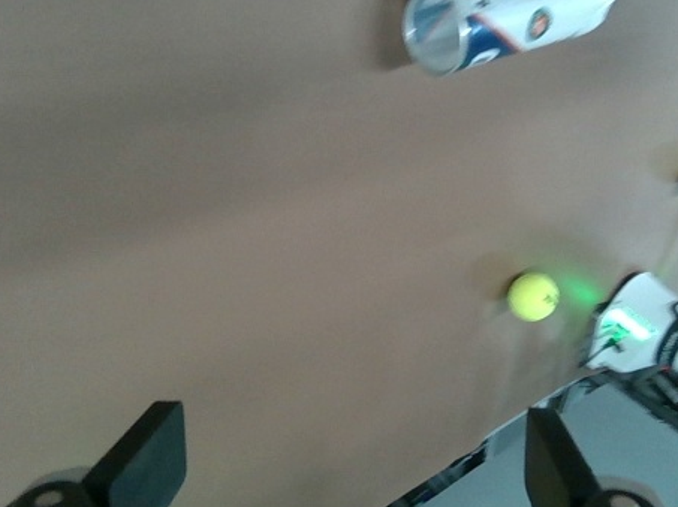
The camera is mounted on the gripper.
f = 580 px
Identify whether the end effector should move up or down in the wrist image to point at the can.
up
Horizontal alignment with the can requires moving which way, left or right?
right
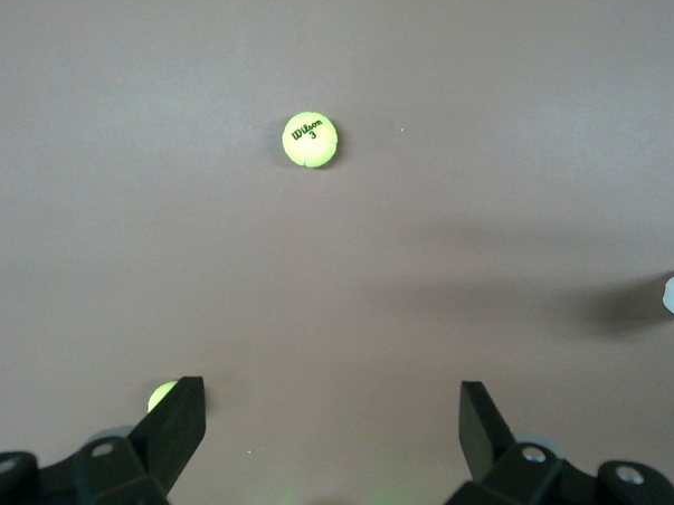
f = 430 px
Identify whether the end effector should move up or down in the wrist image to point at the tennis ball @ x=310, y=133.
up
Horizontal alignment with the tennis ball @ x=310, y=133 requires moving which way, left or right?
left
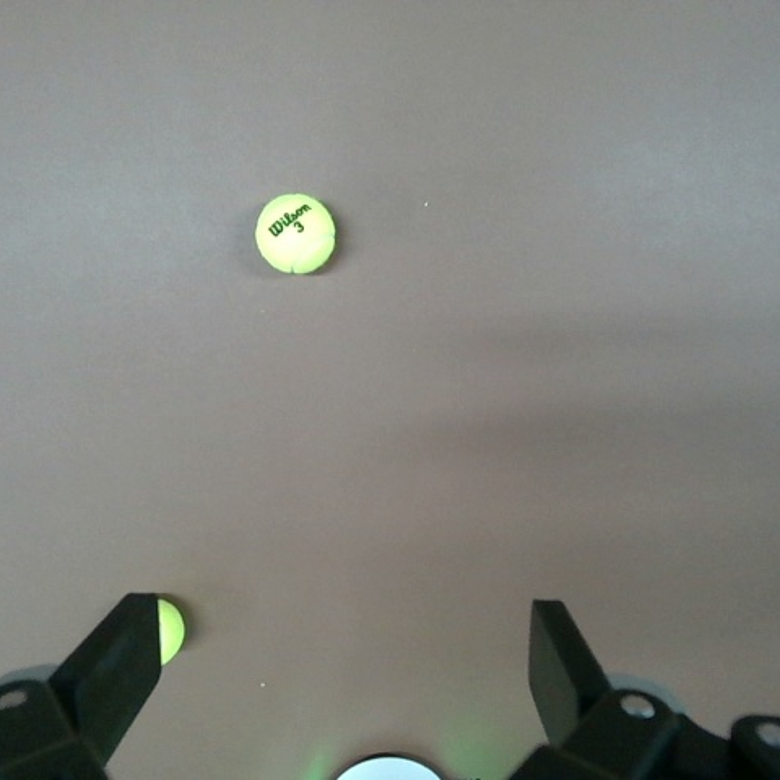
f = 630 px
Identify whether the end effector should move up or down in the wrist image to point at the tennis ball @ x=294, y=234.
up
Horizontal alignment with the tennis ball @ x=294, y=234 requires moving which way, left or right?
left
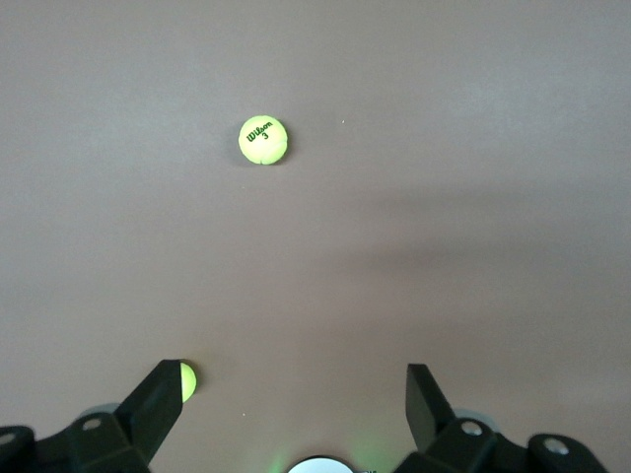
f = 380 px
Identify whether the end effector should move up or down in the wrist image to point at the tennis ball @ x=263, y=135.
up
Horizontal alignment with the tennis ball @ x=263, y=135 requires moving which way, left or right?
left
